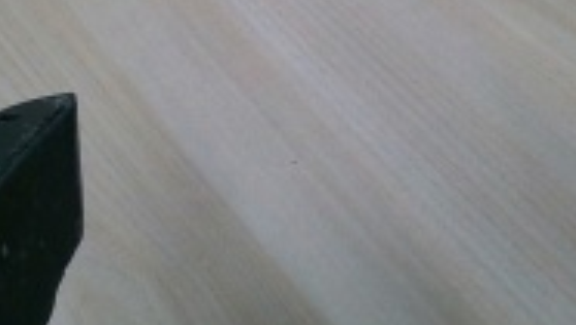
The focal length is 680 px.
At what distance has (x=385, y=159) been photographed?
0.150 m

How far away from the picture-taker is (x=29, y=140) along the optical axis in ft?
0.261

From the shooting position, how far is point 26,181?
0.078m

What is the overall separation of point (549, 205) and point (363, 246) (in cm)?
4.0

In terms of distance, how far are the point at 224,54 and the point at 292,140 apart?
29 millimetres

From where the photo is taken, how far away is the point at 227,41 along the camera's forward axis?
165 mm

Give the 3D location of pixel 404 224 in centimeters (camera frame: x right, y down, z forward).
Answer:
(2.4, 1.3, 14.4)

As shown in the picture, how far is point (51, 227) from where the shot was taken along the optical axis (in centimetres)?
8.6

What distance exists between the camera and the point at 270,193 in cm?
14.8

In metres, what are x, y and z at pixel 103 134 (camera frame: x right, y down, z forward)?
(-0.043, -0.007, 0.156)

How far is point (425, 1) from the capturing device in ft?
0.551

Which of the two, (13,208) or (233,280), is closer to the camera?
(13,208)

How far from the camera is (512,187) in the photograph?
5.76 inches

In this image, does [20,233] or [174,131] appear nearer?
[20,233]

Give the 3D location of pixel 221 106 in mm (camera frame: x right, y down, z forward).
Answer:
(-16, -13, 157)

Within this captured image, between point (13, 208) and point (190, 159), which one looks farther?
point (190, 159)

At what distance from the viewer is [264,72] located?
0.529 ft

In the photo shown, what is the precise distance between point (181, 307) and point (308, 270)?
0.026 metres

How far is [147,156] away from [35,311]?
7.3cm

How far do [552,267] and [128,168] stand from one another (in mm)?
92

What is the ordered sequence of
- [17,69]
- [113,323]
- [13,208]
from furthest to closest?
[17,69] → [113,323] → [13,208]

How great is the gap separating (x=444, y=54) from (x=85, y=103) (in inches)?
3.43

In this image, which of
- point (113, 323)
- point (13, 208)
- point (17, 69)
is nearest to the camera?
point (13, 208)
